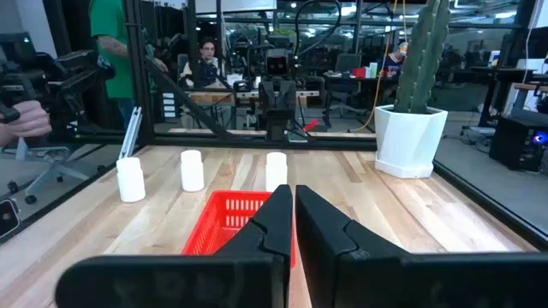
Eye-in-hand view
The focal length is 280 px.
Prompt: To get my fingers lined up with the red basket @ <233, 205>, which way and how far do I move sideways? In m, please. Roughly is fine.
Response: left 0.07

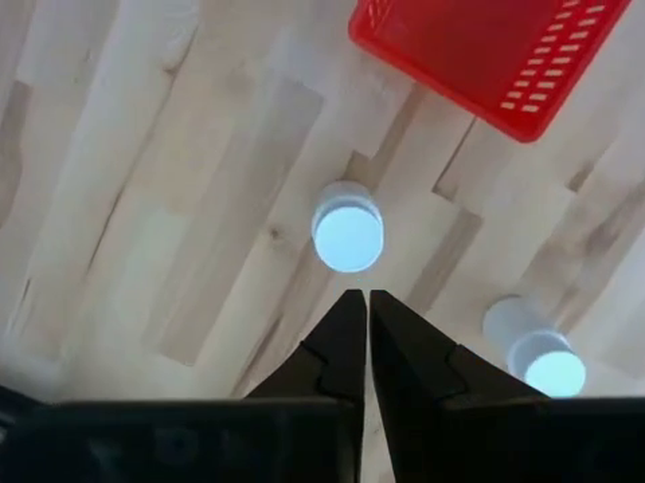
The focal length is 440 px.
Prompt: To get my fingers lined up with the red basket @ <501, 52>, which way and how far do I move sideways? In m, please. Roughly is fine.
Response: right 0.09

